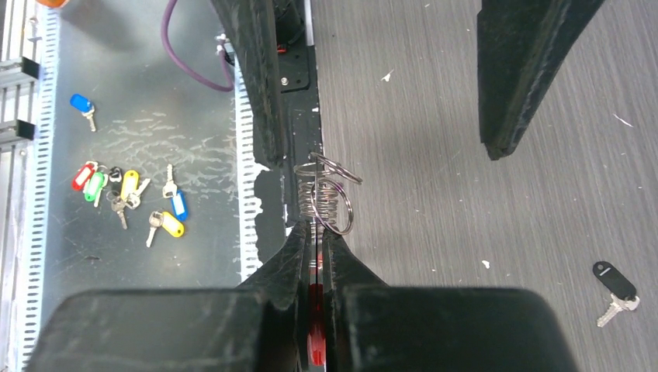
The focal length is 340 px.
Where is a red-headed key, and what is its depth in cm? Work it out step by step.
Pixel: (85, 172)
Edges: (73, 189), (94, 162)
Apparent size = sqrt((94 - 73)^2 + (189 - 162)^2) = 34 px
Actual size: about 5.5 cm
Distance from the camera = focal length * actual size / apparent size = 340 * 5.5 / 34 = 55.0 cm
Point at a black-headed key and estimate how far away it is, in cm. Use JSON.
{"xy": [606, 273], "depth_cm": 38.1}
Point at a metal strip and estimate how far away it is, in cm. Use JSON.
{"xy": [250, 168], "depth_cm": 48.6}
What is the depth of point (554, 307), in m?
0.387
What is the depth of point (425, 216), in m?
0.430
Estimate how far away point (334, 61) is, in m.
0.489
